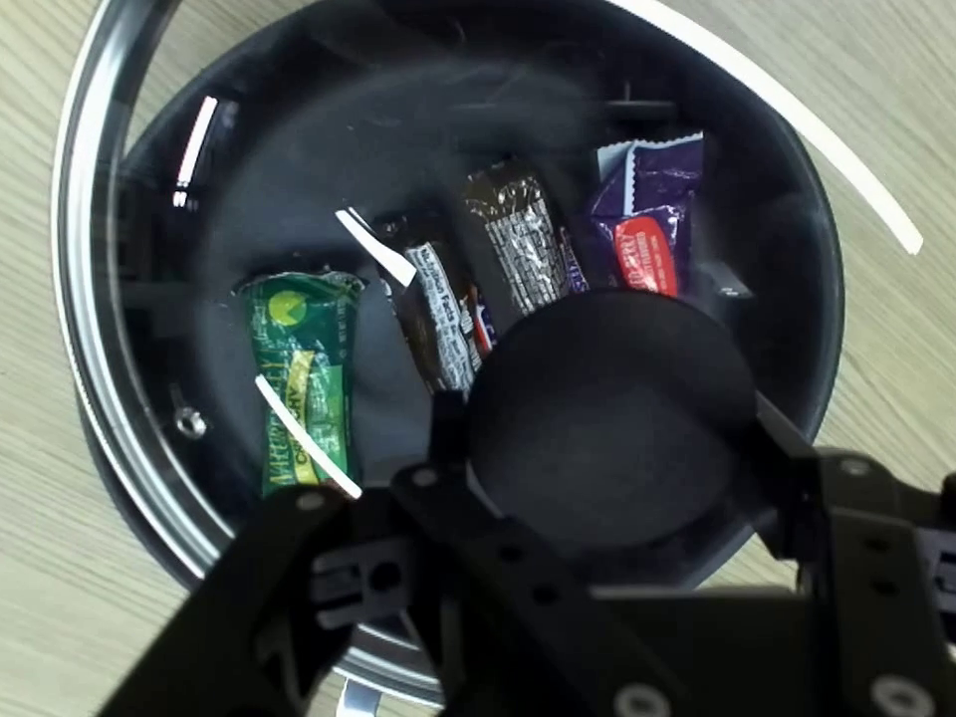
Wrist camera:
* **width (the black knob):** 5.6 centimetres
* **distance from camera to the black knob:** 14.6 centimetres
